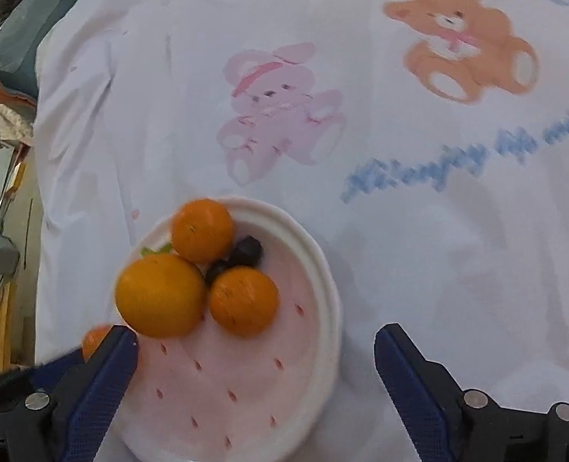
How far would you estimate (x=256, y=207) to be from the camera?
0.232m

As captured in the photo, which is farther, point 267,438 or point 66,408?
point 267,438

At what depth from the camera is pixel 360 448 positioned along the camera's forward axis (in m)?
0.161

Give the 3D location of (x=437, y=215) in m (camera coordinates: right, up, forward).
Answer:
(0.088, 0.009, 0.188)

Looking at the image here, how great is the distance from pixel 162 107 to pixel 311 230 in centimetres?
22.4

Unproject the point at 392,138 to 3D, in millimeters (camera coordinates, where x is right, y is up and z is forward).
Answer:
(70, 60, 214)

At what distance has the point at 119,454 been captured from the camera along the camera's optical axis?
218 millimetres

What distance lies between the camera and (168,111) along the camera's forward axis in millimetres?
327

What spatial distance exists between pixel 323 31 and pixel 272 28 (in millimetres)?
63

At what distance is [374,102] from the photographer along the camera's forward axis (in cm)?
22.9

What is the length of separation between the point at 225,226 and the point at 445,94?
175 mm

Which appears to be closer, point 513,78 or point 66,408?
point 66,408

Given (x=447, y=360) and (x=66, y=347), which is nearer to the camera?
(x=447, y=360)

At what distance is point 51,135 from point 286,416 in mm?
457

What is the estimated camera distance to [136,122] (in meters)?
0.344

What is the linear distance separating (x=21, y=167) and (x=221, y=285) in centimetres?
248.7

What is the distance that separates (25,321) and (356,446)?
167.9 cm

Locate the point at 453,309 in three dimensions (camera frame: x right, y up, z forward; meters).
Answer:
(0.091, -0.041, 0.168)

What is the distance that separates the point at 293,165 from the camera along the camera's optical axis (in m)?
0.246

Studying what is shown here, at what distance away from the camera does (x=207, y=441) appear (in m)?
0.200

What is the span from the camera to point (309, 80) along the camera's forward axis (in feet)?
0.872

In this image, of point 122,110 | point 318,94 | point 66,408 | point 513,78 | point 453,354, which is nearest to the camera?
point 66,408

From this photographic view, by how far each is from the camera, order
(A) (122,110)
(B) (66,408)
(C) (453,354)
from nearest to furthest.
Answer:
(B) (66,408), (C) (453,354), (A) (122,110)
